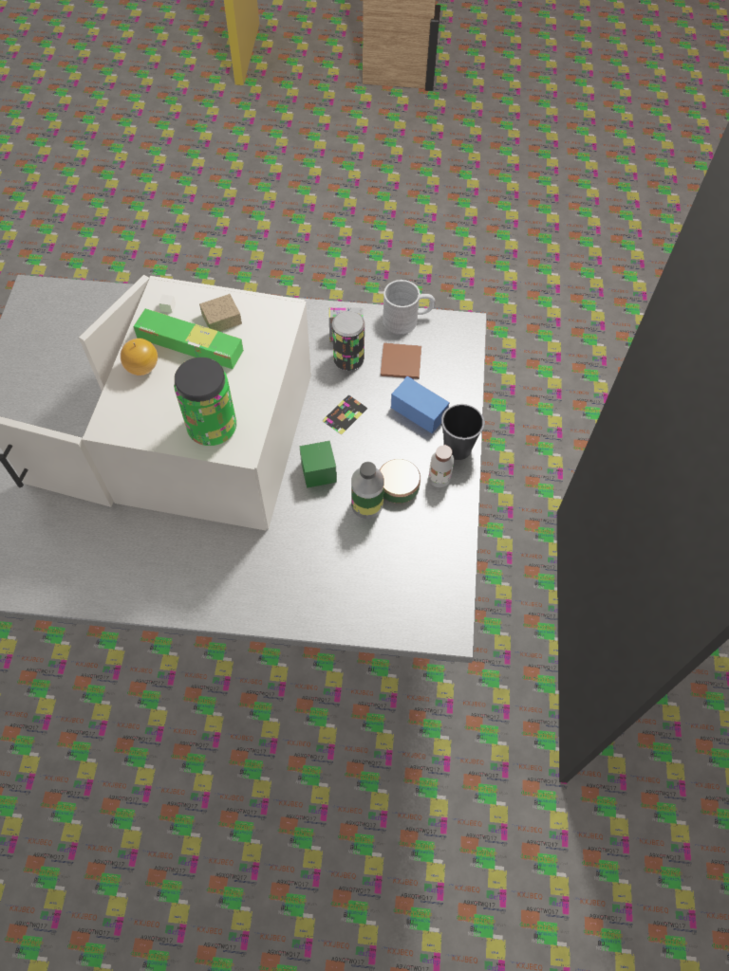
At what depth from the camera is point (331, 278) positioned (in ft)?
10.414

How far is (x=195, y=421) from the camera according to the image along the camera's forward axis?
1.406 meters

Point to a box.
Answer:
[220,313]

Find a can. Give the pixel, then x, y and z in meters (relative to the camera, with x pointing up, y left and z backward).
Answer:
(348, 340), at (0.292, 0.032, -1.749)

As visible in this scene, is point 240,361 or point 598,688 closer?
point 240,361

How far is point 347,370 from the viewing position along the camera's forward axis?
6.017ft

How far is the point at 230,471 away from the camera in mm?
1476

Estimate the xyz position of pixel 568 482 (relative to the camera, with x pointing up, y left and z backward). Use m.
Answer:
(0.011, -0.648, -2.763)

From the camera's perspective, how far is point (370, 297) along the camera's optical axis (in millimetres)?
3132

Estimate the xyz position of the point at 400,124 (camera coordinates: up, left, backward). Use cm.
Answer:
(149.4, -14.7, -359.0)

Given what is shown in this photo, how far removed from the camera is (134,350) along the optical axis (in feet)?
4.917

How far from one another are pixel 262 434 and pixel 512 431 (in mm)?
1521

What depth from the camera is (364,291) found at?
314.4cm

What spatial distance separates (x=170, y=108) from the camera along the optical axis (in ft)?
11.894

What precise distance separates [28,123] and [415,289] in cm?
251.8

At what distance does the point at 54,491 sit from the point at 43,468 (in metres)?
0.091

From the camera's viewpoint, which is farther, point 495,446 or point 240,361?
point 495,446

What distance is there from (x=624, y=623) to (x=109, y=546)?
1.057m

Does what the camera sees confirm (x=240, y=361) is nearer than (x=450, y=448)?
Yes
